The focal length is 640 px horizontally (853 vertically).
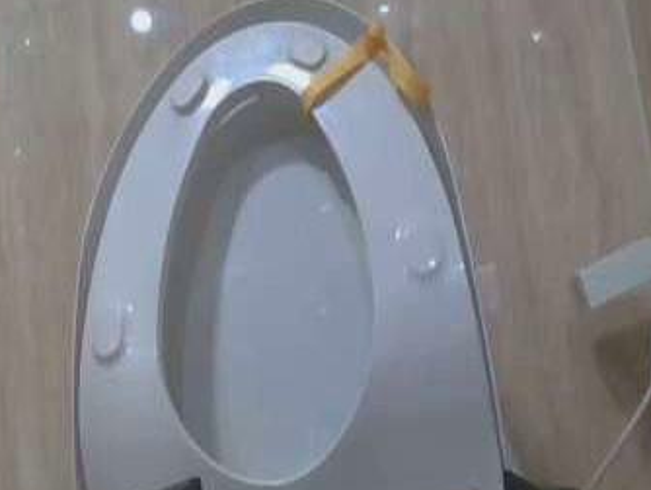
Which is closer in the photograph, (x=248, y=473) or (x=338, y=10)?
(x=248, y=473)

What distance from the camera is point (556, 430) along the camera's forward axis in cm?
79.2

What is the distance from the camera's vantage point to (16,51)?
1034mm

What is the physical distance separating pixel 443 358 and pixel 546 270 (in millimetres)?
395

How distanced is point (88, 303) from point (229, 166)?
17.5cm

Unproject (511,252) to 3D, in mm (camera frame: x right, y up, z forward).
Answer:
(249, -9, 845)

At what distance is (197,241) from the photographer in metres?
0.644

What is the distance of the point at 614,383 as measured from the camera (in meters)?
0.784

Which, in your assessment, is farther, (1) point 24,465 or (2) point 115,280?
(1) point 24,465

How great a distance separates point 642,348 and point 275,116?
50.7 centimetres

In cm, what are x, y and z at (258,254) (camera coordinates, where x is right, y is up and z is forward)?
(-7.0, -0.8, 65.7)

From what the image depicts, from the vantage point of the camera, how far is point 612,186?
2.709 ft

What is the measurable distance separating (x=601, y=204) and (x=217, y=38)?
511 millimetres

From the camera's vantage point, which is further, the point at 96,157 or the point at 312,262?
the point at 96,157

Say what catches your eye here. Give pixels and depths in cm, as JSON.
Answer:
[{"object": "lid", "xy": [279, 295], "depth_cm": 64.0}]

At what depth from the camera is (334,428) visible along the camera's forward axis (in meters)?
0.585

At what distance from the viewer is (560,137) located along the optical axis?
33.62 inches

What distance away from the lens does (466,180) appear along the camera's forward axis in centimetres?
87.1
